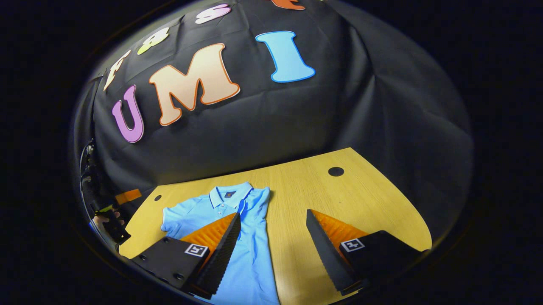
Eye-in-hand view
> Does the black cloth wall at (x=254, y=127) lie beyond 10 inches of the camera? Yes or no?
yes
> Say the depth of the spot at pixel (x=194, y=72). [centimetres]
35 centimetres
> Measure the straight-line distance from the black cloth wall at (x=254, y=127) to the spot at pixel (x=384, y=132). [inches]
27 inches
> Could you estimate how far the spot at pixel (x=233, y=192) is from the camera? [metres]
0.46 metres
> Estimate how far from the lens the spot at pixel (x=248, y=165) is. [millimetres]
565 millimetres
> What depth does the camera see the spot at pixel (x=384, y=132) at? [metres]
0.55 metres
